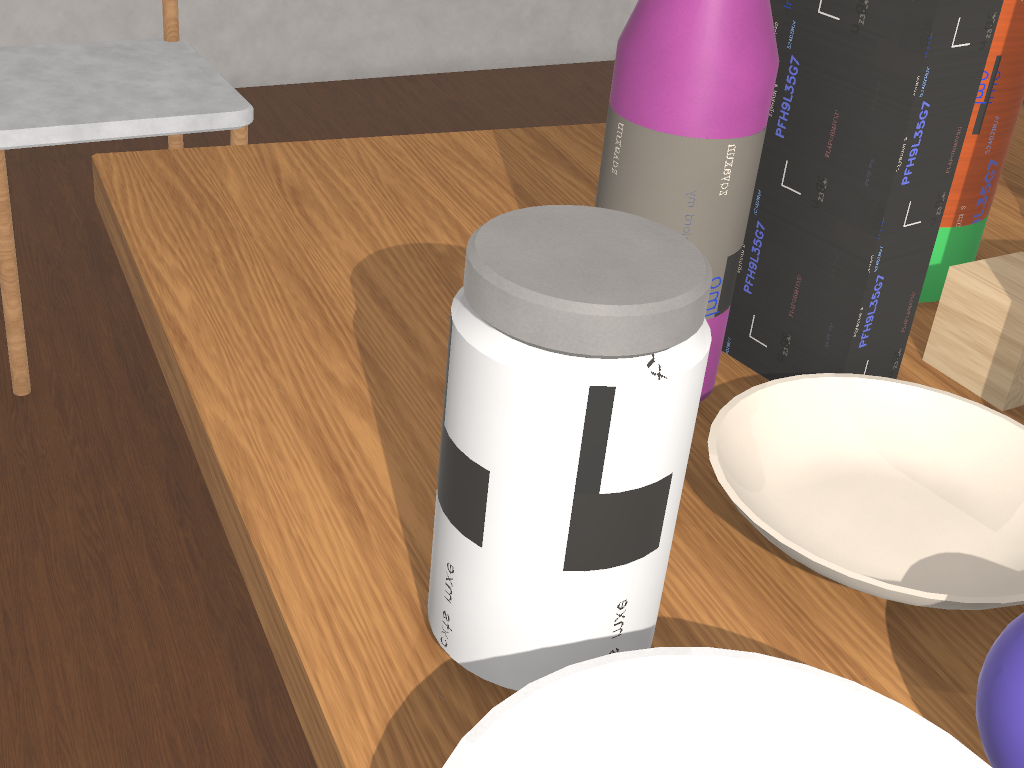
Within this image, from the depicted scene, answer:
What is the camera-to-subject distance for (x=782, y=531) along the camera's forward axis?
1.478 ft

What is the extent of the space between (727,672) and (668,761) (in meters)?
0.03

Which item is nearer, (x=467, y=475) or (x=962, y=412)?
(x=467, y=475)

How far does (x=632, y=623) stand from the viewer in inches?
14.57

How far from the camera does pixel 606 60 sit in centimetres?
413.1

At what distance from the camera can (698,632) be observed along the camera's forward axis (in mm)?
410

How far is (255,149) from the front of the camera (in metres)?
0.73

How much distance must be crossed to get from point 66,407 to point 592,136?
1.57 meters

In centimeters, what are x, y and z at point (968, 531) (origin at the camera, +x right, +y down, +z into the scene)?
(16.3, 5.3, 46.5)

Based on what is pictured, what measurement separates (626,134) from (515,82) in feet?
11.38

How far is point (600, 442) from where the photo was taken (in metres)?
0.33

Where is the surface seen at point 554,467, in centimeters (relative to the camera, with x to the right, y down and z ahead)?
(1.1, 2.1, 33.2)

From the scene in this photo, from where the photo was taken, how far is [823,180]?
0.50m

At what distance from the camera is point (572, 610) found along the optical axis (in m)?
0.36

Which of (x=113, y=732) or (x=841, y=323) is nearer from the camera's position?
(x=841, y=323)

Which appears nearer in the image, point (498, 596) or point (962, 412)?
point (498, 596)

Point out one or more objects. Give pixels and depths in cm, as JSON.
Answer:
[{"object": "bowl", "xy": [881, 485], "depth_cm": 48.5}]

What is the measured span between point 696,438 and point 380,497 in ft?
0.43
